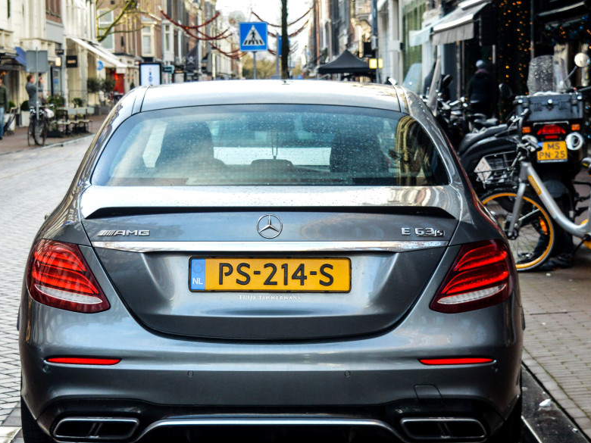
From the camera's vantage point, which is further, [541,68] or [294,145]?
[541,68]

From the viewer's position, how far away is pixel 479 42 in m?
30.3

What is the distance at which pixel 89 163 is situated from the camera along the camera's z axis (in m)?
4.43

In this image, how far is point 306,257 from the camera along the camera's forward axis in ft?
12.4

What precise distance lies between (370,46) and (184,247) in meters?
60.9

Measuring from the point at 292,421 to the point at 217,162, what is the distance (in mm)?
1069

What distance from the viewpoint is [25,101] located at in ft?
158

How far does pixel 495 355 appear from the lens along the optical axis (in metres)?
3.87

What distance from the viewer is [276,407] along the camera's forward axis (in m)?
3.74

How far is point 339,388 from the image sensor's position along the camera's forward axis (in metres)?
3.73

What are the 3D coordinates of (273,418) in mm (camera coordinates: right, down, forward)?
(-69, 625, 3750)

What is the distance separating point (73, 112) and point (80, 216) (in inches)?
1613

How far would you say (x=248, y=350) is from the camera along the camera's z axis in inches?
147

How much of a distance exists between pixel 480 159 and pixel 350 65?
27752 mm

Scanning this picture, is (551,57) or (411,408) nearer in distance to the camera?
(411,408)

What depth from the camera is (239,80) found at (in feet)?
17.2

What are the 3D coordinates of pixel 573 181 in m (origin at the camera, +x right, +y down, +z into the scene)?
(2.16, -0.31, 9.25)

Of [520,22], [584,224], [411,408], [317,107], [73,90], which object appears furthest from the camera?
[73,90]

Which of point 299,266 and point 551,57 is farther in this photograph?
point 551,57

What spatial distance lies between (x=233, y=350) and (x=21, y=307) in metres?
0.88

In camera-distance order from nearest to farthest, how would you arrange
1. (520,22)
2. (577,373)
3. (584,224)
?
(577,373)
(584,224)
(520,22)

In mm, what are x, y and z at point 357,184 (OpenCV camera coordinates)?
(215, -130, 4144)

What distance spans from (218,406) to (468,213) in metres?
1.07
